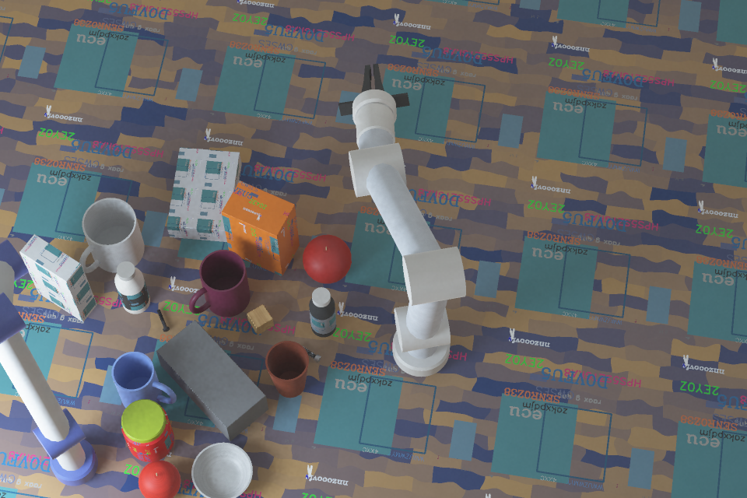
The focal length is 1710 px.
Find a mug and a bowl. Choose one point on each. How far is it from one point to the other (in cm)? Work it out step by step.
Mug: pixel (138, 380), depth ≈ 285.1 cm
Bowl: pixel (222, 471), depth ≈ 278.3 cm
Offset across the image ≈ 20.4 cm
Depth offset = 285.1 − 278.3 = 6.8 cm
Total distance = √(offset across the image² + depth offset²) = √(20.4² + 6.8²) = 21.5 cm
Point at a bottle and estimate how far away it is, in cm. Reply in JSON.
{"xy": [131, 288], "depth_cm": 281.8}
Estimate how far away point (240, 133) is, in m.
3.052
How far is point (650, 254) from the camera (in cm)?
294.7
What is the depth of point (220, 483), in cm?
277.5
